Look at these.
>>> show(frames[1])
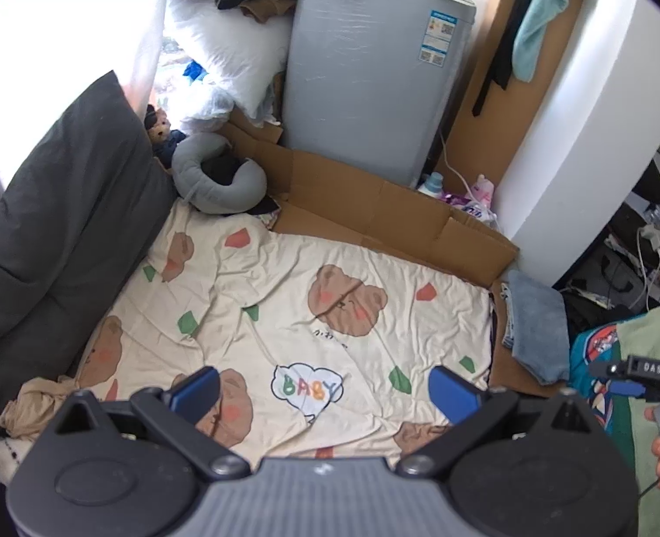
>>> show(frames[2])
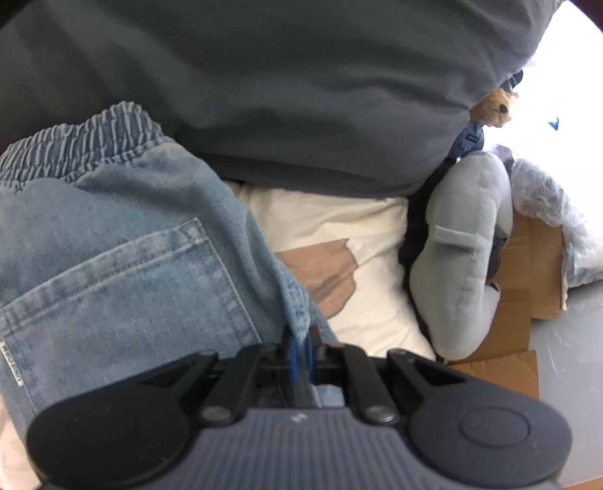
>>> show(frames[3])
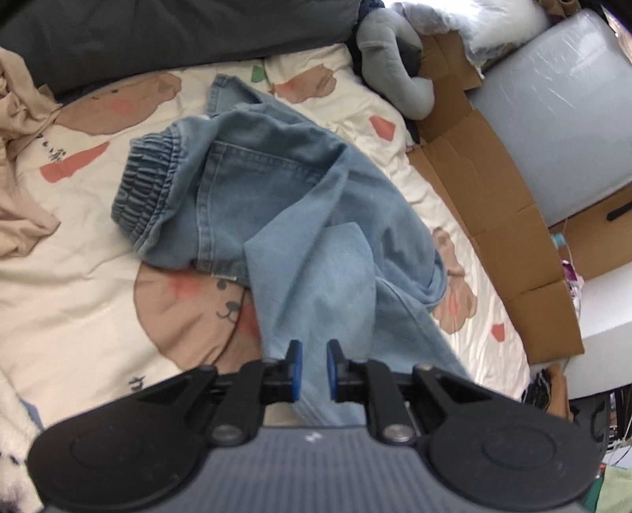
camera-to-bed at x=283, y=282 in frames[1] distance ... 871 millimeters
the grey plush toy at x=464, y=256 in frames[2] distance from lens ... 244 millimeters
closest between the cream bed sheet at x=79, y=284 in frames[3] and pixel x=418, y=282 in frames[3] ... the cream bed sheet at x=79, y=284 in frames[3]
